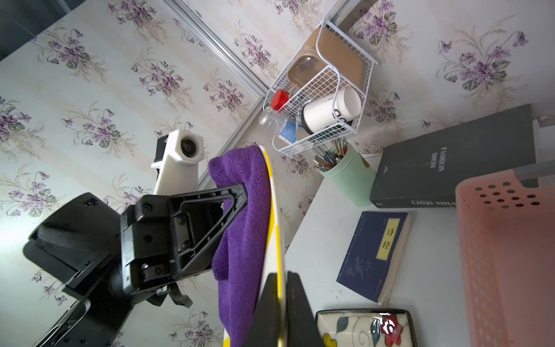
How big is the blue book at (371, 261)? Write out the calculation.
True size ~ 18.6 cm
Opposite edges: (360, 294), (389, 212)
Size in the image = sqrt((389 - 360)**2 + (294 - 212)**2) = 87 px
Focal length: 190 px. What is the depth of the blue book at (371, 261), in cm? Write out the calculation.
Depth = focal length * true size / size in the image = 190 * 18.6 / 87 = 40.6 cm
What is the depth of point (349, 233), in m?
0.546
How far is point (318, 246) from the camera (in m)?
0.617
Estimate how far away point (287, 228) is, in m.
0.802
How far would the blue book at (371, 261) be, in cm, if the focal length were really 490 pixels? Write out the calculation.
Depth = focal length * true size / size in the image = 490 * 18.6 / 87 = 104.8 cm
